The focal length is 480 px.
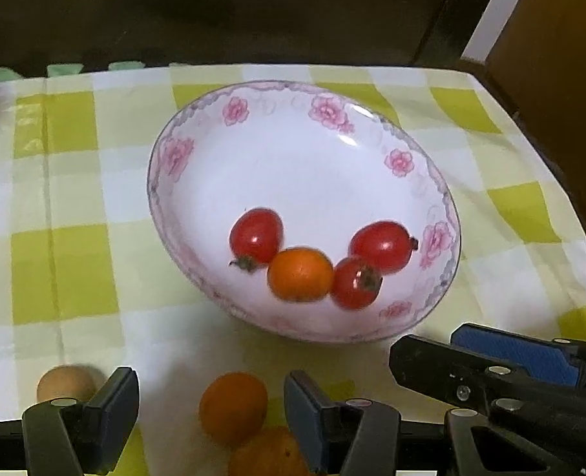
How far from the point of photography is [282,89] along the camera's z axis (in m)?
0.31

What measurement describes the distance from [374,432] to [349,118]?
0.26m

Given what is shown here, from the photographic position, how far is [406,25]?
37.2 cm

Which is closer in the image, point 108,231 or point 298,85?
point 108,231

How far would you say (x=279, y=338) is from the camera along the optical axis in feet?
0.81

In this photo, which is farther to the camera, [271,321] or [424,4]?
[424,4]

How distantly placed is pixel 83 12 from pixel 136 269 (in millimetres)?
190

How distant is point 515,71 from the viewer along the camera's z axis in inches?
34.46

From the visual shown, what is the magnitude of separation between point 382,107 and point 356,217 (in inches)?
4.66

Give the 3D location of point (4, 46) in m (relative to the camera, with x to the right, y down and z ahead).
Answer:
(-0.201, -0.144, 0.284)

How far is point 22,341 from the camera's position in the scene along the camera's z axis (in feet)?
0.67

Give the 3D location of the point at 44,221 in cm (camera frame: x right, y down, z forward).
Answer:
(-13.7, -1.1, 24.3)

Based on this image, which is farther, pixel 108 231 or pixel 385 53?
pixel 385 53

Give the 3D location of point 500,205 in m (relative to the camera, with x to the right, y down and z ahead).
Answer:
(0.164, -0.027, 0.356)

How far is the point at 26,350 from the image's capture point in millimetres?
201

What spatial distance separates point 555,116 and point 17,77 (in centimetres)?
85.9

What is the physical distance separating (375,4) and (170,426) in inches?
13.04

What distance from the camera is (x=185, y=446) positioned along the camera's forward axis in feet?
0.66

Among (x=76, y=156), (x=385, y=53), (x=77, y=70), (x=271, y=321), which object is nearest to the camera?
(x=271, y=321)

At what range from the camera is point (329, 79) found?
37.6 centimetres

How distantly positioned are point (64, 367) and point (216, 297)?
0.07m

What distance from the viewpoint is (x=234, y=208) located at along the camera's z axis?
276mm

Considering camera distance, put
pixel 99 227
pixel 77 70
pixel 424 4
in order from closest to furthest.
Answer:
pixel 99 227
pixel 77 70
pixel 424 4
